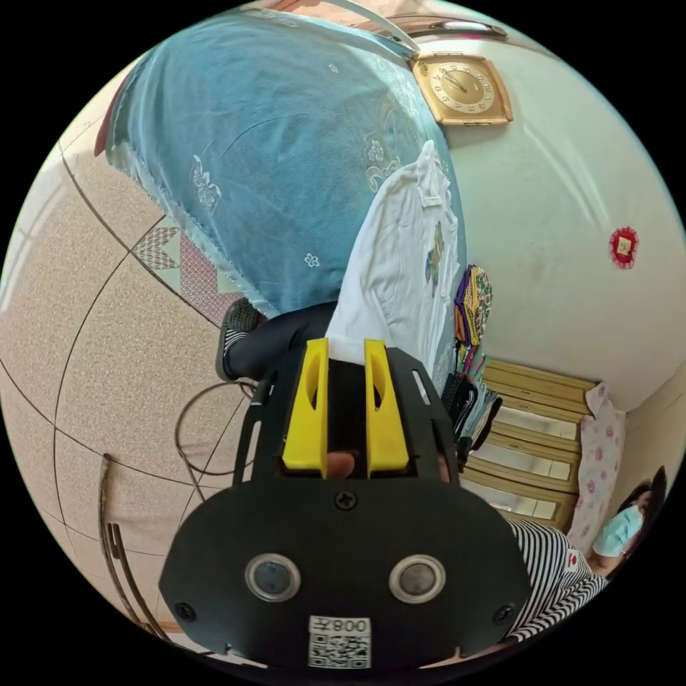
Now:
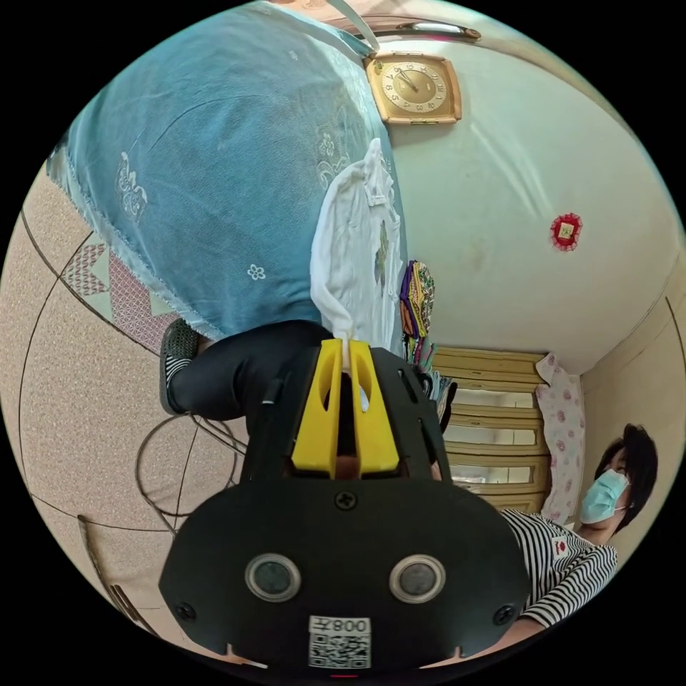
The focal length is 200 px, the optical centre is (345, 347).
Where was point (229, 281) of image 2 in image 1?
[289, 266]
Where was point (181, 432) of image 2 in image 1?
[228, 398]
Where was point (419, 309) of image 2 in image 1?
[473, 316]
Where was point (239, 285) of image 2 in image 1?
[297, 270]
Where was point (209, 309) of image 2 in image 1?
[269, 290]
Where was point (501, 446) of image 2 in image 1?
[535, 475]
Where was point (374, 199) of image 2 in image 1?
[427, 200]
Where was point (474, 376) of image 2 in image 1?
[522, 395]
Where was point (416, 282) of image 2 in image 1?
[473, 287]
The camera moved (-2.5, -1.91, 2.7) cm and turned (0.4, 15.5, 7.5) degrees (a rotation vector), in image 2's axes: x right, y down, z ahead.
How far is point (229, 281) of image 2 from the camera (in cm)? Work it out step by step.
Same point in image 1: (289, 266)
Lens distortion: too large to triangulate
Depth ≈ 20.3 cm
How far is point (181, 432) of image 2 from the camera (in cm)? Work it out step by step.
Same point in image 1: (228, 398)
Lens distortion: too large to triangulate
Depth ≈ 46.4 cm
